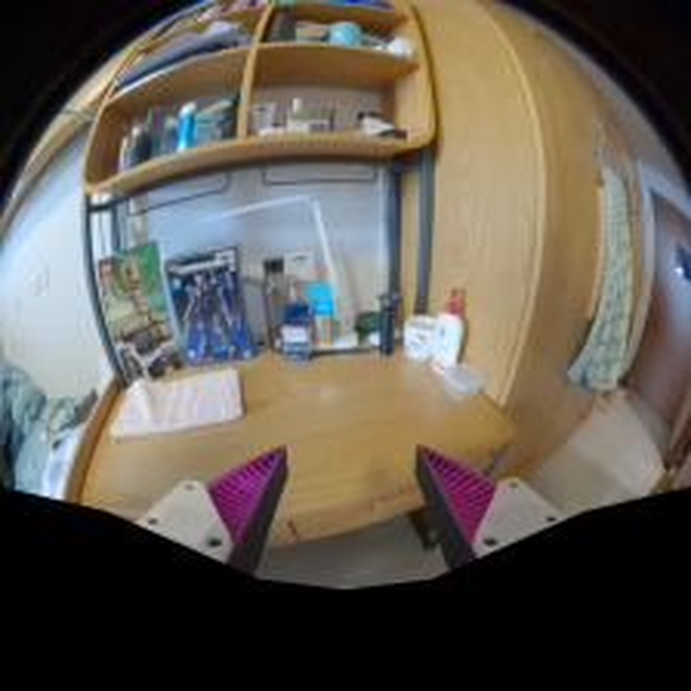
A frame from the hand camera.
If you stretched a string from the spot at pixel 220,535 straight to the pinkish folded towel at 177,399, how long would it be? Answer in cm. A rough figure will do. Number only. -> 59
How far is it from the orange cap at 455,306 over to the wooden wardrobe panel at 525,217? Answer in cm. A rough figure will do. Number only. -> 27
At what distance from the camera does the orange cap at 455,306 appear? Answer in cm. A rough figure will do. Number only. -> 57
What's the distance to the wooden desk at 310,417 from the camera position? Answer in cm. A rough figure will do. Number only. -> 52
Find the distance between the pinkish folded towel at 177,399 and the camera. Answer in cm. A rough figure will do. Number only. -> 53
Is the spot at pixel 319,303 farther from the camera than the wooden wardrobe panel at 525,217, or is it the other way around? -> spot at pixel 319,303
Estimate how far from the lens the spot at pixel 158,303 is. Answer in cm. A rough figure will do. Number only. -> 58
